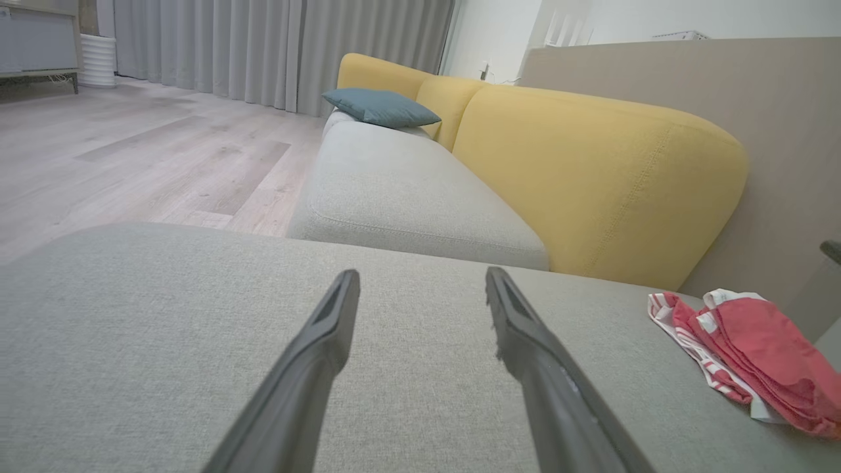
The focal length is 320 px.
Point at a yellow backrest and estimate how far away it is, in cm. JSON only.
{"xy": [617, 173], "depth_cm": 63.5}
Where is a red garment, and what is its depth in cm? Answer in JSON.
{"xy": [743, 327], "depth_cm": 34.6}
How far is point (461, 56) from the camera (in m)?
2.684
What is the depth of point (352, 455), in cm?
19.4
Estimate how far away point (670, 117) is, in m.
0.606
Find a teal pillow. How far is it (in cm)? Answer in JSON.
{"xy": [378, 107], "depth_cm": 156.4}
